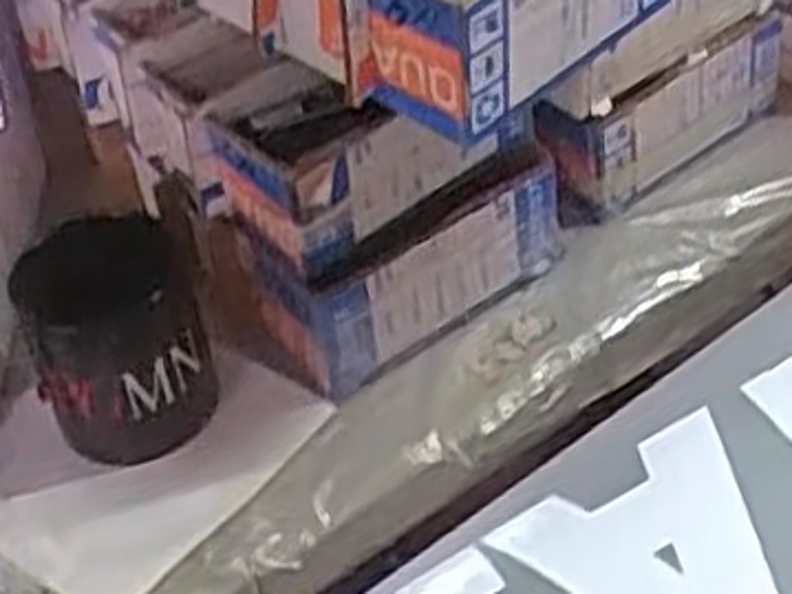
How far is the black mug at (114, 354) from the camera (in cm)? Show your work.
Endpoints: (79, 217), (151, 461)
Actual size: about 12.5 cm
Apparent size = sqrt((151 - 79)^2 + (461 - 217)^2) = 254 px
Focal length: about 1390 px
Depth = focal length * actual size / apparent size = 1390 * 12.5 / 254 = 68.4 cm
